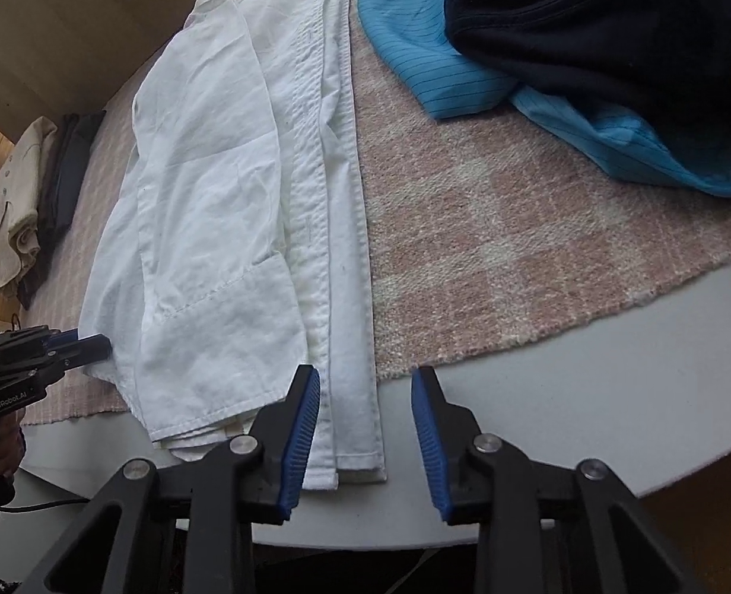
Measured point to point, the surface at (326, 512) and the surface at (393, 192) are 140mm apart.
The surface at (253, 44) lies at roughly 223mm from the camera.
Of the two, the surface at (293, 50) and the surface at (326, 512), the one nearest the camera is the surface at (326, 512).
